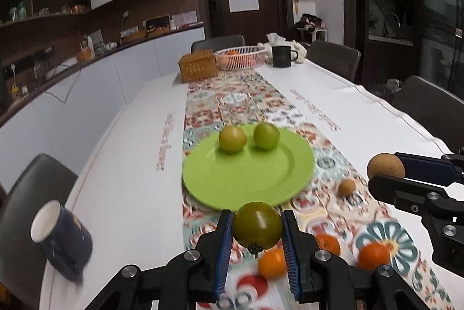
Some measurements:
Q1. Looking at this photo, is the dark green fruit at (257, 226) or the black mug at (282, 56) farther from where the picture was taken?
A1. The black mug.

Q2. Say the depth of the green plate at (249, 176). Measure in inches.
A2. ~13.5 inches.

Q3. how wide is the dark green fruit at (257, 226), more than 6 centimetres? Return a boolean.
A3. False

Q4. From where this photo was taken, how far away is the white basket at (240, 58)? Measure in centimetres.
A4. ~85.1 centimetres.

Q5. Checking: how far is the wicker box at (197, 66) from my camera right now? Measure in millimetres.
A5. ~804 millimetres.

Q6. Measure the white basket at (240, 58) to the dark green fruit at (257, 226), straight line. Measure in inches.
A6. ~35.2 inches.

